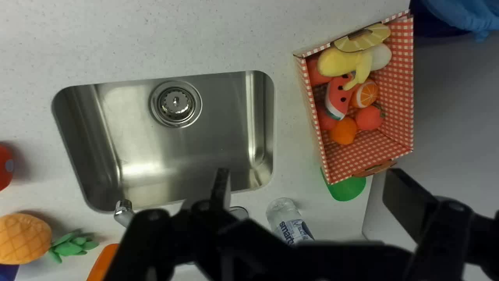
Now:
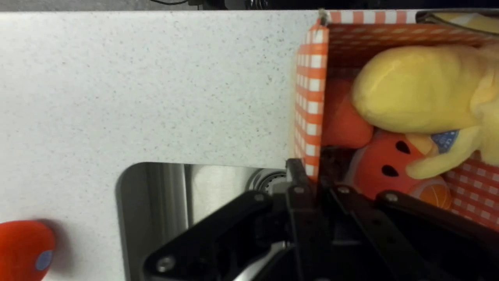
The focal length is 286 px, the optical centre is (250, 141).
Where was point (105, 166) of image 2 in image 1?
[39, 93]
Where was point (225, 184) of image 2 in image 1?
[132, 103]
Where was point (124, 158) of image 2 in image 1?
[53, 86]
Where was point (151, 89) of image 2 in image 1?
[63, 33]
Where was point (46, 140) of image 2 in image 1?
out of view
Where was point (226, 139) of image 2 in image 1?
[126, 63]
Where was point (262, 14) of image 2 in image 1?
out of view
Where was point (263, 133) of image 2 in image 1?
[150, 56]
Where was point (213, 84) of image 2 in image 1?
[109, 27]
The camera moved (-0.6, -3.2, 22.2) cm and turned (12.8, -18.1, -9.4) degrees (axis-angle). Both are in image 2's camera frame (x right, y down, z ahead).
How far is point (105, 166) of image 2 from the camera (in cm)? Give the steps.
Same point in image 1: (39, 93)
Lens distortion: small
Without the rotation = (39, 93) rotated by (-12.8, 18.1, 9.4) degrees = (162, 138)
Disparity in x = 162 - 105 = 57 px
Pixels from centre = 162 - 250 = -88 px
Depth = (focal length × move right - pixels from centre × move ahead) / disparity = (286 × (-0.6) - (-88) × 22.2) / 57 = (-171.6 - (-1953.6)) / 57 = 1782 / 57 = 31.3 cm
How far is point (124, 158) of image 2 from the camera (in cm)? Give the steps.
Same point in image 1: (53, 86)
Lens distortion: small
Without the rotation = (53, 86) rotated by (-12.8, 18.1, 9.4) degrees = (173, 134)
Disparity in x = 173 - 124 = 49 px
Pixels from centre = 173 - 250 = -77 px
Depth = (focal length × move right - pixels from centre × move ahead) / disparity = (286 × (-0.6) - (-77) × 22.2) / 49 = (-171.6 - (-1709.4)) / 49 = 1537.8 / 49 = 31.4 cm
